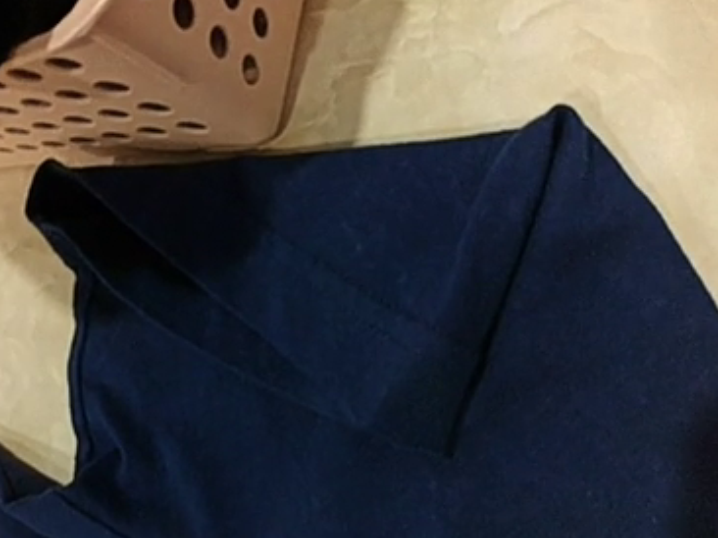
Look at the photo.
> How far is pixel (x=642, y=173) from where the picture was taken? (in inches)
Approximately 5.8in.
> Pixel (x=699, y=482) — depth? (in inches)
Its depth is about 4.9in.
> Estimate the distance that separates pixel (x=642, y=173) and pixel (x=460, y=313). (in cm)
That's roughly 5.4cm.
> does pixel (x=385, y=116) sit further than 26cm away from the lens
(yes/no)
no
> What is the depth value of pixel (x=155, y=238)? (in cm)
Its depth is about 17.5cm.
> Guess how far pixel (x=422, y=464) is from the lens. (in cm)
Somewhere near 14.9cm.
